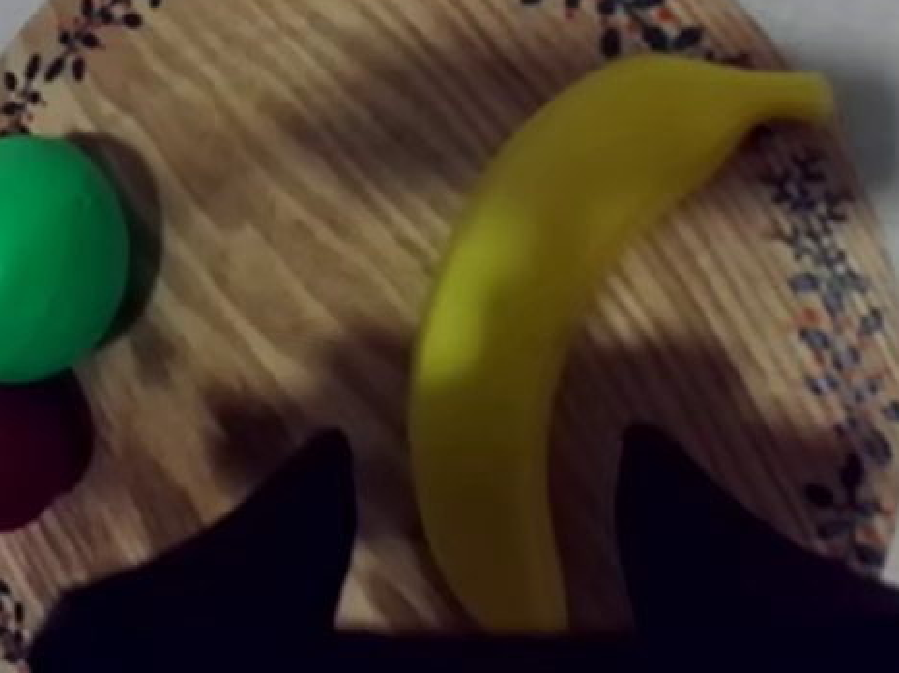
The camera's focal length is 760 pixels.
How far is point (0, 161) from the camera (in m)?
0.143
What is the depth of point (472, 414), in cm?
14.7
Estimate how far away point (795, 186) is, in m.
0.163
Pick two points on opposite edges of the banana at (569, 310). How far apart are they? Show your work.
Real size ≈ 12.0 cm
Endpoints: (439, 565), (698, 61)
Apparent size = √((698 - 439)² + (565 - 61)²) = 567 px
